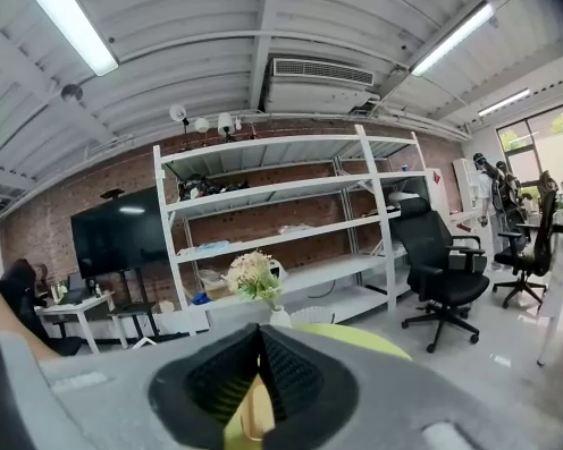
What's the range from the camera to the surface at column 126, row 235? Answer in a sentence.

As far as I can tell, the surface at column 126, row 235 is 131 cm from the camera.

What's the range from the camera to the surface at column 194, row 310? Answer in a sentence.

As far as I can tell, the surface at column 194, row 310 is 125 cm from the camera.

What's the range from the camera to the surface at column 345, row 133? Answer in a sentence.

As far as I can tell, the surface at column 345, row 133 is 263 cm from the camera.

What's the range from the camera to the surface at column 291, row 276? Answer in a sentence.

As far as I can tell, the surface at column 291, row 276 is 180 cm from the camera.

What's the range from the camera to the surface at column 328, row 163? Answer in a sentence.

As far as I can tell, the surface at column 328, row 163 is 244 cm from the camera.

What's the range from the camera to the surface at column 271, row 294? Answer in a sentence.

As far as I can tell, the surface at column 271, row 294 is 47 cm from the camera.

